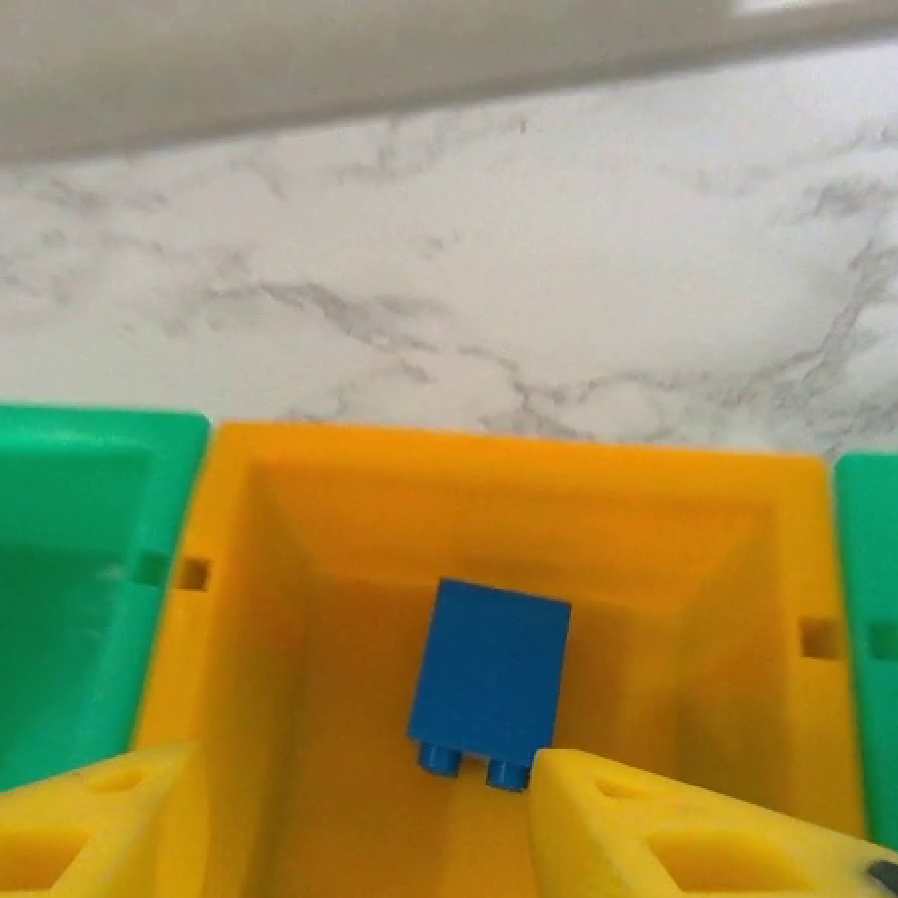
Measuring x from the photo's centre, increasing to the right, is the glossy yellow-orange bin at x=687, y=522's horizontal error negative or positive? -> positive
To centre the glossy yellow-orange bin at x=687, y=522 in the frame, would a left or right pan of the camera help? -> right
